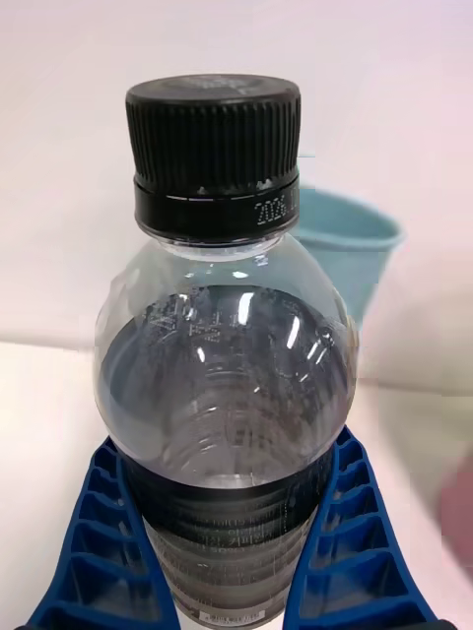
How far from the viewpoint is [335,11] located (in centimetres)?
29.5

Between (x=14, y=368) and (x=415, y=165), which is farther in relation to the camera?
(x=14, y=368)

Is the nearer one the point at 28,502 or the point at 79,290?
the point at 28,502

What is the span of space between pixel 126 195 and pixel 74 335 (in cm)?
17.1

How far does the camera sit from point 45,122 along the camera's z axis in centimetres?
32.1

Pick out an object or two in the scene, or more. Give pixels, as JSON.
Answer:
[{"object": "black screw cap", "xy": [215, 148]}, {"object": "PET bottle", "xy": [226, 394]}]

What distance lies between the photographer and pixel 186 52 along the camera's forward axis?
0.299 metres

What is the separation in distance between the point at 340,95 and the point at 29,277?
1.117 feet

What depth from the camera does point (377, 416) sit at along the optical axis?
44.4 centimetres

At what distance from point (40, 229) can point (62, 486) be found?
0.768 ft

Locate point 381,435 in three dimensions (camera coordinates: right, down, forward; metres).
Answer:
(0.158, 0.128, 0.416)

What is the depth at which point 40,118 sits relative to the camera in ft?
1.045

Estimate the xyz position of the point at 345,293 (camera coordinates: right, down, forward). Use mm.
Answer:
(67, -14, 234)

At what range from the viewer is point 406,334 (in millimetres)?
452

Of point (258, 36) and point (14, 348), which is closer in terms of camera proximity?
point (258, 36)

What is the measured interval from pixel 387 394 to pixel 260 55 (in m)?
0.394

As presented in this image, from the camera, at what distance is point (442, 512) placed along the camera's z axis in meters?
0.322

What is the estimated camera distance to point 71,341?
436 mm
